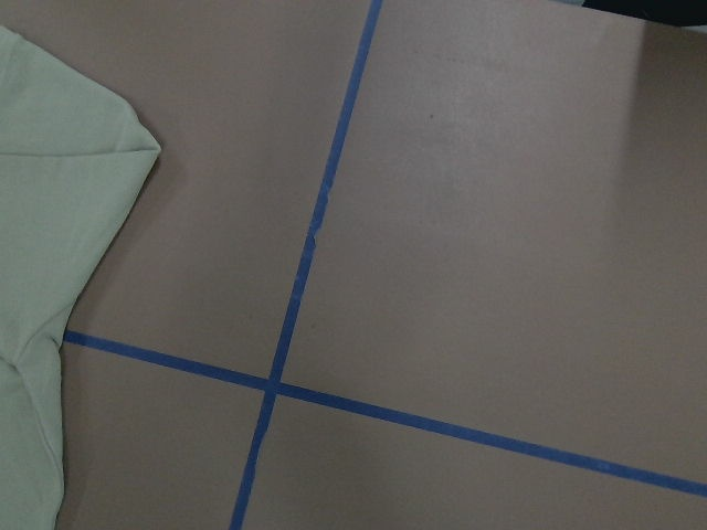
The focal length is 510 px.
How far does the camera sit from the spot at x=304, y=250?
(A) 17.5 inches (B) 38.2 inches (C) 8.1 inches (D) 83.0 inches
(A) 17.5 inches

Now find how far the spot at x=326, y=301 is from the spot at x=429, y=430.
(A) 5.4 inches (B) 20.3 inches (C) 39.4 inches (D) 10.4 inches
(A) 5.4 inches

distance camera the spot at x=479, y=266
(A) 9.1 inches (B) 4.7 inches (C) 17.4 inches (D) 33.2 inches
(C) 17.4 inches

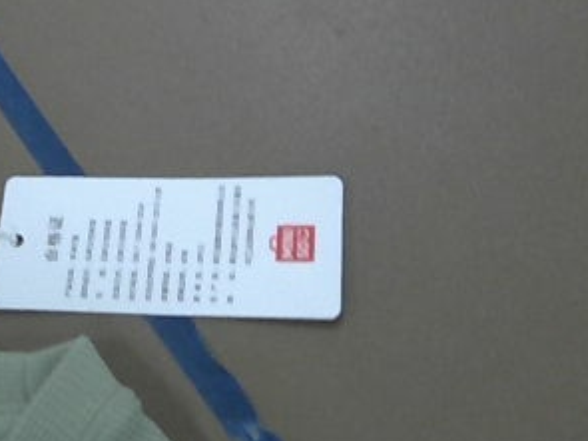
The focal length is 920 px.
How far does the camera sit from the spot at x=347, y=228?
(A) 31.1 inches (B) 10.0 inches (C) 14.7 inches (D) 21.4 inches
(B) 10.0 inches

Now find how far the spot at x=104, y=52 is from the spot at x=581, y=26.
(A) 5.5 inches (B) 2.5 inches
(A) 5.5 inches

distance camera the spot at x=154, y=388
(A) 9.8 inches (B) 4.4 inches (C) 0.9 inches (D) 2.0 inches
(A) 9.8 inches

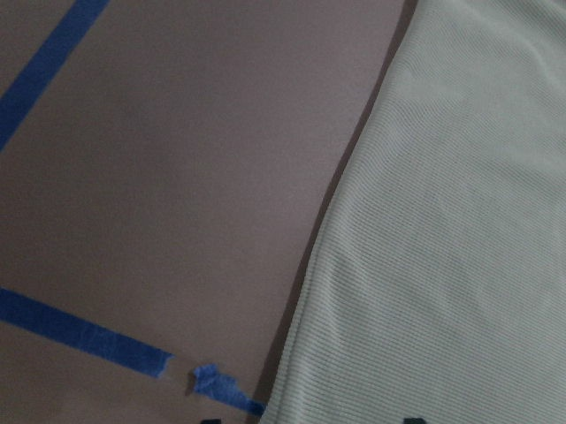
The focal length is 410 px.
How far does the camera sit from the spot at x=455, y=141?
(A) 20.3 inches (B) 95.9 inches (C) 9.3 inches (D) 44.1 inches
(C) 9.3 inches

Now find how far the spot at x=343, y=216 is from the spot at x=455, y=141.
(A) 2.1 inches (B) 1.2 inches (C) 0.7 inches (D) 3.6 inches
(D) 3.6 inches

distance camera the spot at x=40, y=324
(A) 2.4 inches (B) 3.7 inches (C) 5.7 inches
(C) 5.7 inches

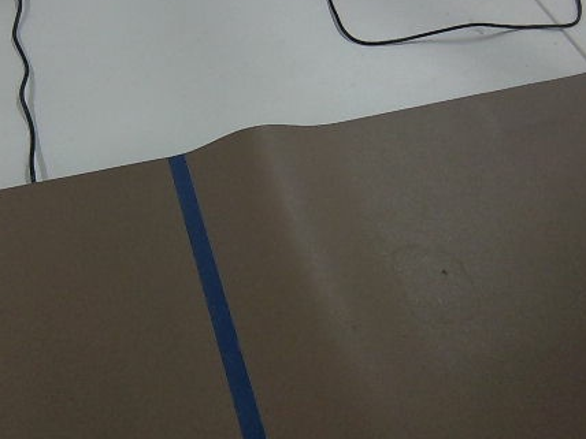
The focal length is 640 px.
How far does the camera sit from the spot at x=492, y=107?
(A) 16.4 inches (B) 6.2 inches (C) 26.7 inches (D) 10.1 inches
(A) 16.4 inches

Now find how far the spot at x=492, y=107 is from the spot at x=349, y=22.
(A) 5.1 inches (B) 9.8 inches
(B) 9.8 inches

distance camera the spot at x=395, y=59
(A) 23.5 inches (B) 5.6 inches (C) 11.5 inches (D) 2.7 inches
(A) 23.5 inches

